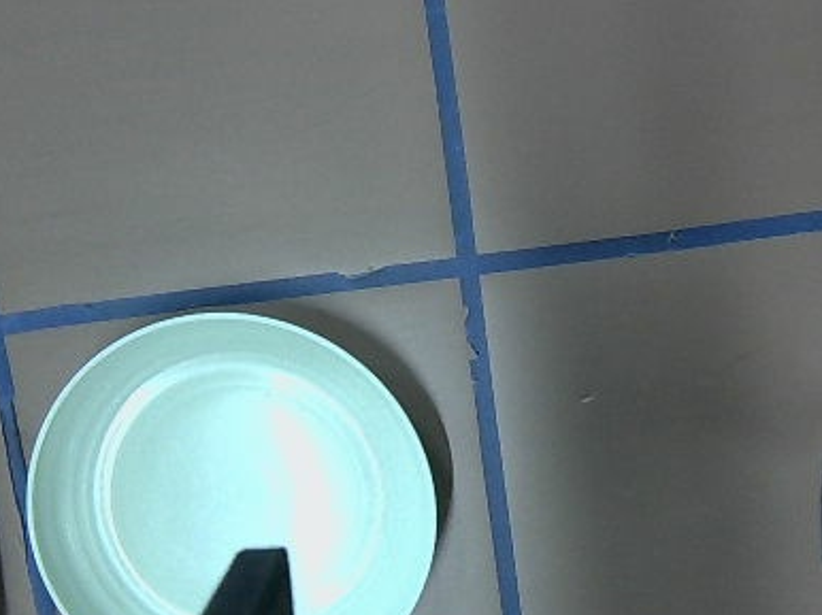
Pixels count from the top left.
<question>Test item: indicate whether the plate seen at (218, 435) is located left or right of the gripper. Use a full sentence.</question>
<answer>From the hand's current position, the plate seen at (218, 435) is to the left.</answer>
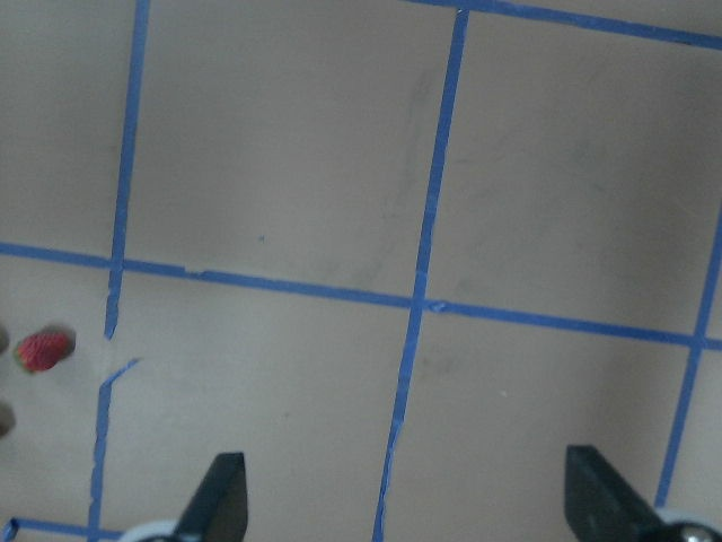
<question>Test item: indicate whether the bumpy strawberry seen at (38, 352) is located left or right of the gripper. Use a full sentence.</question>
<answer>From the hand's current position, the bumpy strawberry seen at (38, 352) is to the left.</answer>
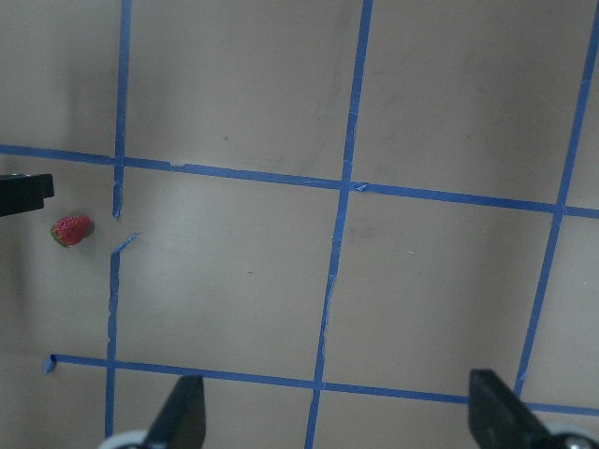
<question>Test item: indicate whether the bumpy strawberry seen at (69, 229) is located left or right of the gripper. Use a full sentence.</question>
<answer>From the hand's current position, the bumpy strawberry seen at (69, 229) is to the left.</answer>
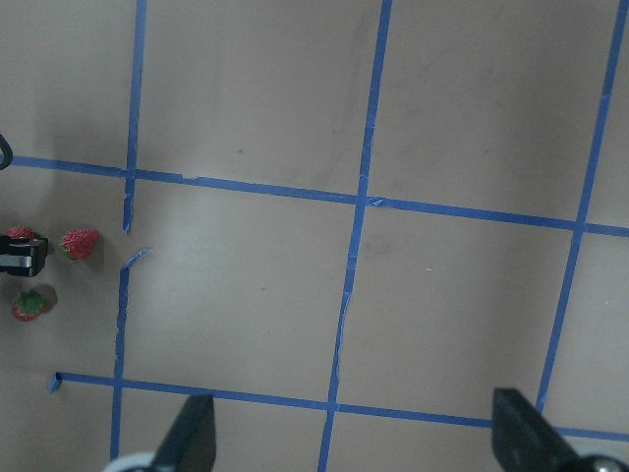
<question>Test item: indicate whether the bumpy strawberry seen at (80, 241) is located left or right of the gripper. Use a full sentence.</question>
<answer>From the hand's current position, the bumpy strawberry seen at (80, 241) is to the left.</answer>
